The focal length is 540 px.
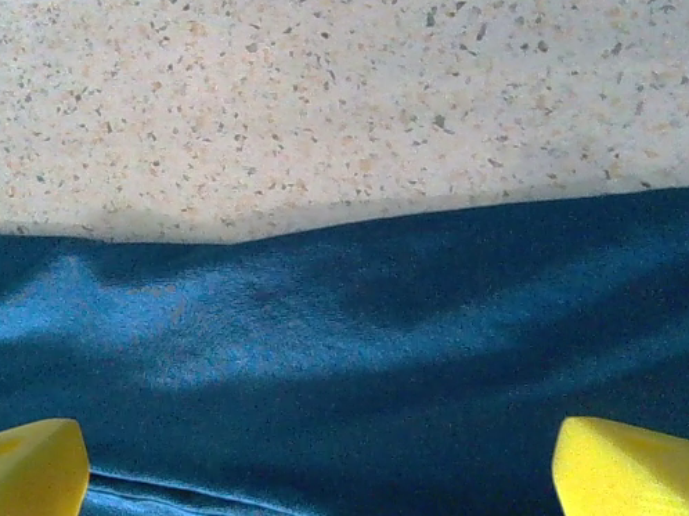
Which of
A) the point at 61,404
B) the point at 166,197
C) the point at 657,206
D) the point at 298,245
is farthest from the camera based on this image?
the point at 61,404

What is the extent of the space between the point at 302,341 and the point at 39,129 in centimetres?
14.8

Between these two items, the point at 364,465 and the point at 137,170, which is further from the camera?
the point at 137,170

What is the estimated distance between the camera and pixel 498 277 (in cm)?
16.3

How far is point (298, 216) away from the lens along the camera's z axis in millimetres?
187

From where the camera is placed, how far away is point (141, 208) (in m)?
0.209

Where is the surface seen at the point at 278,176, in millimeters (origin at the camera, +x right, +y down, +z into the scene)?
(-23, -29, 188)

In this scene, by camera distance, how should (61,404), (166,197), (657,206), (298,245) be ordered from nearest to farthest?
(657,206), (298,245), (166,197), (61,404)

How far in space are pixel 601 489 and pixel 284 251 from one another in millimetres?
122

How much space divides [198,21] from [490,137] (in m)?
0.113

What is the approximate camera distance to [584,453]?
8.7cm

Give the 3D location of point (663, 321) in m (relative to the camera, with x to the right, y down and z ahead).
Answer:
(0.085, 0.017, 0.150)

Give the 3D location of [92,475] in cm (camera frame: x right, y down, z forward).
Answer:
(-10.5, 9.0, 21.9)

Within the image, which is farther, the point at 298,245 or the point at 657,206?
the point at 298,245

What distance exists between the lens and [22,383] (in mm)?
234

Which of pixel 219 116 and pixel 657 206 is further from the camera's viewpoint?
pixel 219 116

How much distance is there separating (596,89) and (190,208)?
14.0 cm

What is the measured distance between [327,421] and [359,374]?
0.022 meters

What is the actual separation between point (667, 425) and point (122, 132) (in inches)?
8.14

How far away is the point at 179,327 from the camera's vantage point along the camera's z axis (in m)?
0.204

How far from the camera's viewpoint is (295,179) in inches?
7.32

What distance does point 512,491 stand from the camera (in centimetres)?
16.7

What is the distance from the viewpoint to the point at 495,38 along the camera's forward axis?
160 mm
